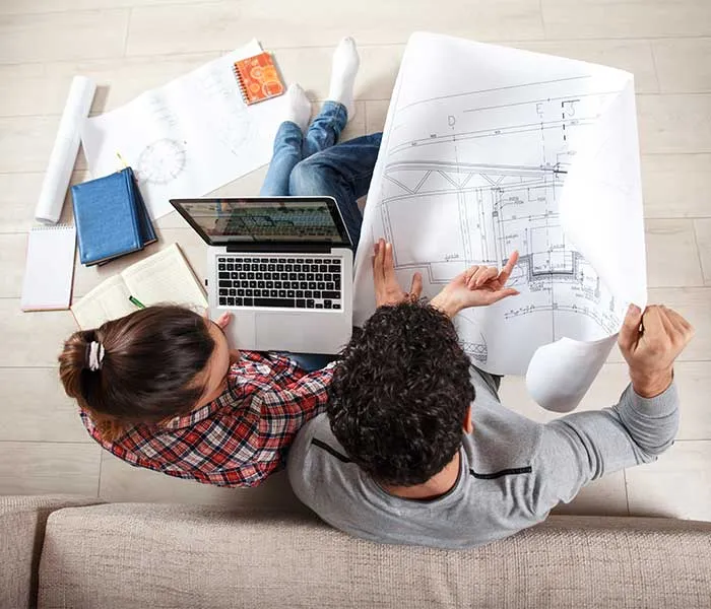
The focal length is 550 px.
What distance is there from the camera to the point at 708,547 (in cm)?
77

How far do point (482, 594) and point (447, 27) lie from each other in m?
1.23

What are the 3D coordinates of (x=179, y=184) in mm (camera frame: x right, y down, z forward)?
(-426, -291, 1319)

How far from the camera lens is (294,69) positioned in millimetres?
1368

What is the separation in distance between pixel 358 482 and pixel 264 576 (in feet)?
0.79

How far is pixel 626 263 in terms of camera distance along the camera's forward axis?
2.69 ft

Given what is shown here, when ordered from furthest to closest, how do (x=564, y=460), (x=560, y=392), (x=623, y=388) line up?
(x=623, y=388)
(x=560, y=392)
(x=564, y=460)

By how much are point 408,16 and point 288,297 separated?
32.3 inches

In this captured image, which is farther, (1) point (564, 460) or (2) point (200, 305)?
(2) point (200, 305)

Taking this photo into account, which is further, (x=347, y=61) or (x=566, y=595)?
(x=347, y=61)

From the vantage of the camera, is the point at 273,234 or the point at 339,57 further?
the point at 339,57

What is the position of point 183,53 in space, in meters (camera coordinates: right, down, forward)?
(-0.45, -0.65, 1.42)

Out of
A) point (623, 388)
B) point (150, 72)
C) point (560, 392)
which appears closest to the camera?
point (560, 392)

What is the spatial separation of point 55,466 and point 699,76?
1.72 m

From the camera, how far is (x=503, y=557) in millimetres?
787

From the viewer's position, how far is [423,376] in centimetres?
58

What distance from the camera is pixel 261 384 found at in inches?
36.0

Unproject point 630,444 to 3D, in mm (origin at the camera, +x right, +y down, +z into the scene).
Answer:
(396, 202, 787)

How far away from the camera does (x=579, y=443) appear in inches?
30.4

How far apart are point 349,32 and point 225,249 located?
0.70 metres

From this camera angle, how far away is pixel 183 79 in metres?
1.39

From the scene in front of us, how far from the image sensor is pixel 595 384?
1124 mm

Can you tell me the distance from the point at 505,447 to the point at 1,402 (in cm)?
116
